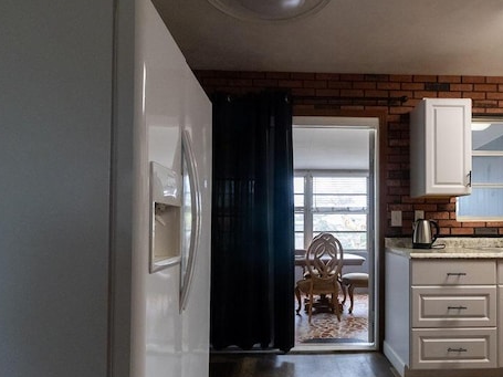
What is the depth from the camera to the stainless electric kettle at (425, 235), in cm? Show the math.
Opposite edges: (425, 218), (425, 248)
True size across the line of sight ≈ 21.9 cm
Size in pixels = 248 − 218 = 30 px
Focal length ≈ 370 px
Depth = focal length × true size / size in pixels = 370 × 21.9 / 30 = 270.1 cm
